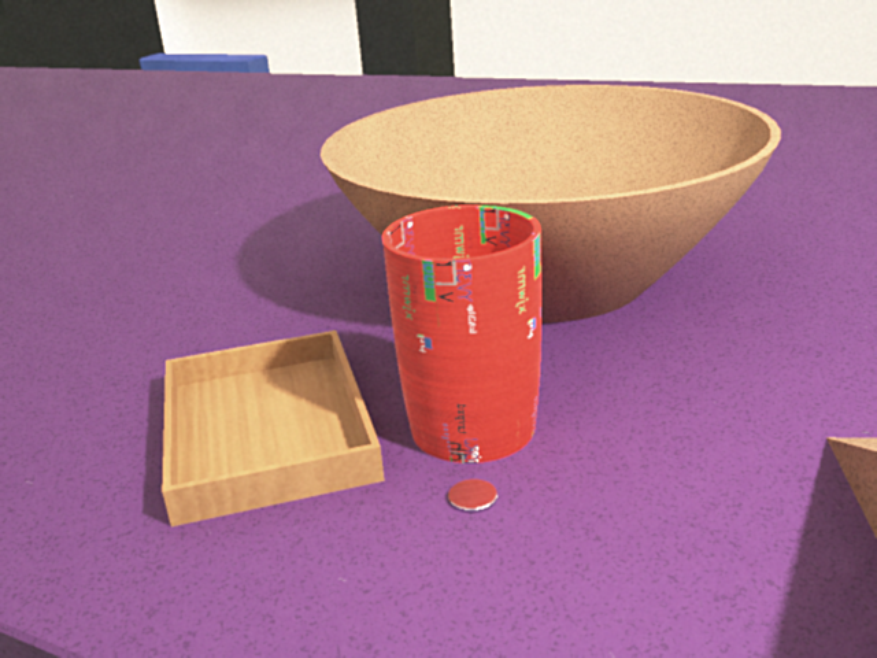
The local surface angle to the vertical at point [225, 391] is 90°.
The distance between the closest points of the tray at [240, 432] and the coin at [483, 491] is 28mm.
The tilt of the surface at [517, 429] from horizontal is 84°.
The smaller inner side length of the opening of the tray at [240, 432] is 77mm.
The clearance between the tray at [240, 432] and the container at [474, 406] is 16mm.
